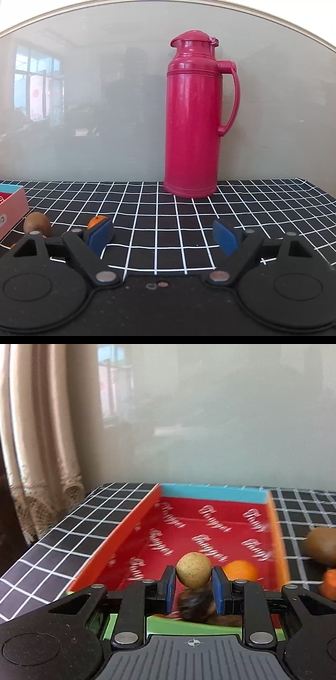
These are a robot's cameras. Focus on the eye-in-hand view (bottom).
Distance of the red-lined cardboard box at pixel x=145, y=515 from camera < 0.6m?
Yes.
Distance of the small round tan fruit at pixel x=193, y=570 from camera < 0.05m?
No.
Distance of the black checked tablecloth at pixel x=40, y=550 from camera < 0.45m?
Yes.
